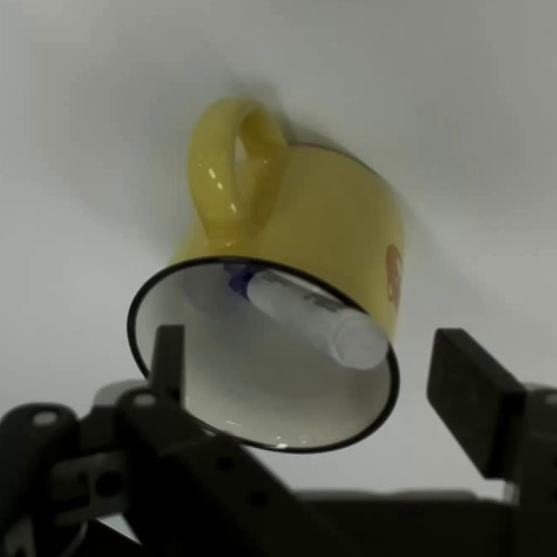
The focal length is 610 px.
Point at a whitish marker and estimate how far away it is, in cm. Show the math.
Position in the image: (302, 311)
Endpoints: (296, 331), (321, 294)
Span in pixels = √((321 - 296)² + (331 - 294)²) = 45 px
Real span ≈ 1.5 cm
Distance = focal length · real span / span in pixels = 610 · 1.5 / 45 = 20.3 cm
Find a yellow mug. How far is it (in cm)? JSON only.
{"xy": [330, 208], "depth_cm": 21.1}
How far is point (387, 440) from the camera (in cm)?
35.5
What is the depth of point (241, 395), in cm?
24.9
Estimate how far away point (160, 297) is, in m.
0.228
